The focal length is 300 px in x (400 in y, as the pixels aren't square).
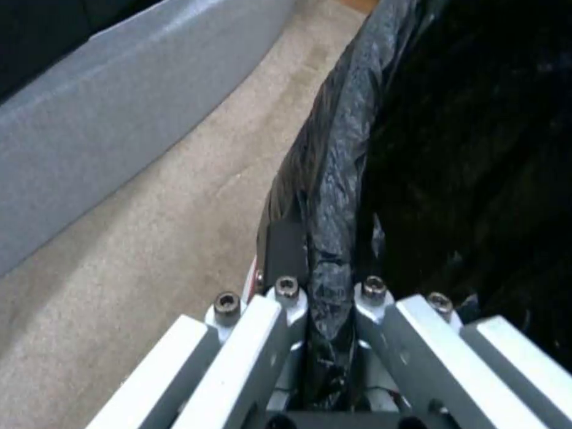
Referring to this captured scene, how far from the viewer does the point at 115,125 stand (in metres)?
0.448

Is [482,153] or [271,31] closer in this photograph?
[482,153]

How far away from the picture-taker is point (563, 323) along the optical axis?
19.0cm

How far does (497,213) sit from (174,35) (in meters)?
0.459

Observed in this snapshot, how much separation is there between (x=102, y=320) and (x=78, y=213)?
144mm

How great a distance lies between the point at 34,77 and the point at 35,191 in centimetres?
11.8

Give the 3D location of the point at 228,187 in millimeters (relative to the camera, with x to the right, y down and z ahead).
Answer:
(-107, -38, 552)

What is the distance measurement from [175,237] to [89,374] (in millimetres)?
183

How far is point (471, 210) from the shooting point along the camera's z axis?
210 mm

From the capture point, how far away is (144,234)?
0.485 m

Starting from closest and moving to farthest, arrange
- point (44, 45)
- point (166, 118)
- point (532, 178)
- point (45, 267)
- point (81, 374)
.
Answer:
1. point (532, 178)
2. point (44, 45)
3. point (81, 374)
4. point (45, 267)
5. point (166, 118)

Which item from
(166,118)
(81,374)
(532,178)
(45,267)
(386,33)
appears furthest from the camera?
(166,118)

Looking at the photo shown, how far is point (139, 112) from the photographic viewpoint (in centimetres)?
47.2

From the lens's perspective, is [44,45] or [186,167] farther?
[186,167]

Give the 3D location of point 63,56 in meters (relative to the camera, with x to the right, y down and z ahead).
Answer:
(-0.279, -0.149, 0.368)

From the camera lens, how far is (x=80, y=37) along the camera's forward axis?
0.378 metres

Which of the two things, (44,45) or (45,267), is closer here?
(44,45)

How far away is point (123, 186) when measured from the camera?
0.517 metres

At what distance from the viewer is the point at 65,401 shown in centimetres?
36.8

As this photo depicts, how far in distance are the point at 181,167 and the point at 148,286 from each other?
18.4cm

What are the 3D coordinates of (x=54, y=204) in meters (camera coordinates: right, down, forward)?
(-0.338, -0.011, 0.427)

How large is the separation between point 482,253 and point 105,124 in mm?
477

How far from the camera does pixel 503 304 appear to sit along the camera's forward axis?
0.701 feet
